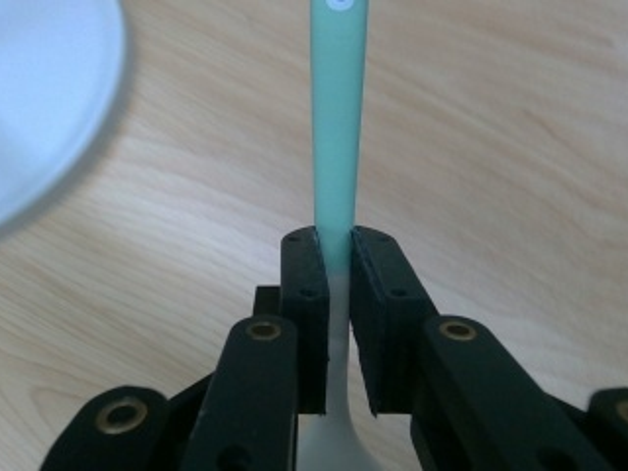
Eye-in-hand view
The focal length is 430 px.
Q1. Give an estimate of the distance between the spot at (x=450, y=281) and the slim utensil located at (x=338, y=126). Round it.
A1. 12 cm.

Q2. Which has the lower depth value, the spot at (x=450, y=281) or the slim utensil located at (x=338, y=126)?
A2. The slim utensil located at (x=338, y=126).

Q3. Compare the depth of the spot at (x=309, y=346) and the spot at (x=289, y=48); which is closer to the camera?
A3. The spot at (x=309, y=346).

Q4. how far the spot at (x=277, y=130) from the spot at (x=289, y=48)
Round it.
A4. 5 cm.

